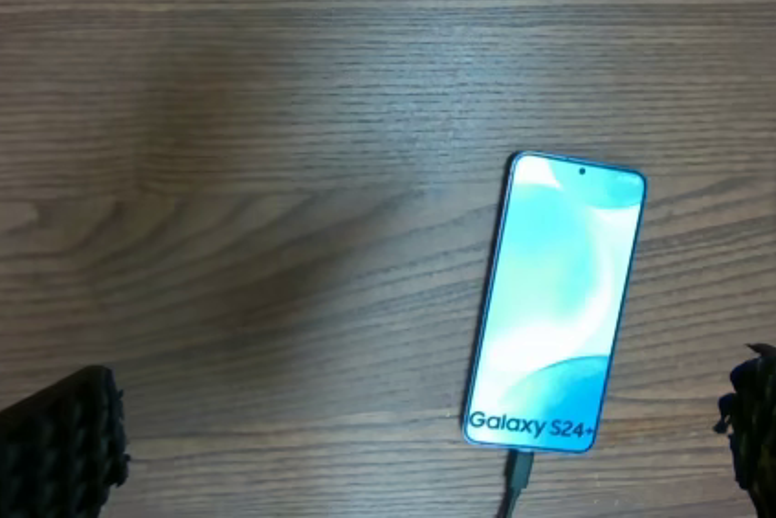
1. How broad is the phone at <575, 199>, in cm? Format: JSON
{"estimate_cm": 7.4}
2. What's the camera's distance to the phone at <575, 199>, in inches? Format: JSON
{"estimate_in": 12.2}
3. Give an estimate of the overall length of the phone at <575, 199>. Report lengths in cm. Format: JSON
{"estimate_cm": 15.8}
